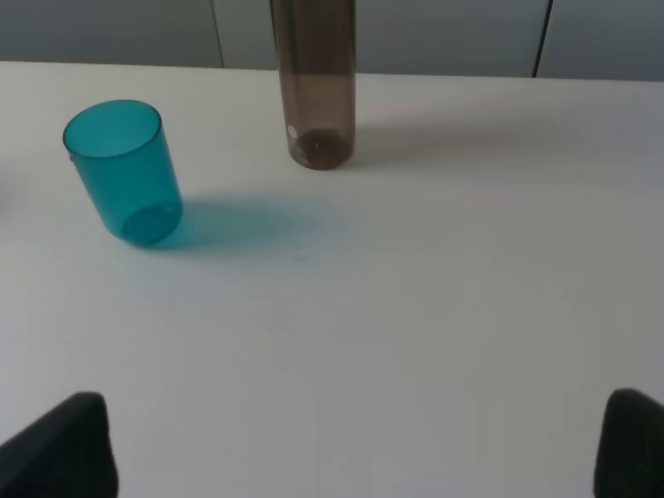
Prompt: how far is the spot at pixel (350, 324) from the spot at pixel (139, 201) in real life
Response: 166 millimeters

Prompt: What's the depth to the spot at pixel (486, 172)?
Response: 511 millimeters

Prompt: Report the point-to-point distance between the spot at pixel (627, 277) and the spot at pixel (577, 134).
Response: 153 millimeters

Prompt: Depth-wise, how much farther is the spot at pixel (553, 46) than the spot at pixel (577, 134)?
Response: 127 millimeters

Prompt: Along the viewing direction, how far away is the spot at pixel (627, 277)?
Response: 440 millimeters

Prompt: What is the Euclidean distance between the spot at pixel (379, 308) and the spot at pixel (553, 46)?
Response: 401 millimeters

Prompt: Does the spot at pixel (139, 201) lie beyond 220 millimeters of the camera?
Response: yes

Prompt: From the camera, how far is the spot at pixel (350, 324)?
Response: 417 millimeters

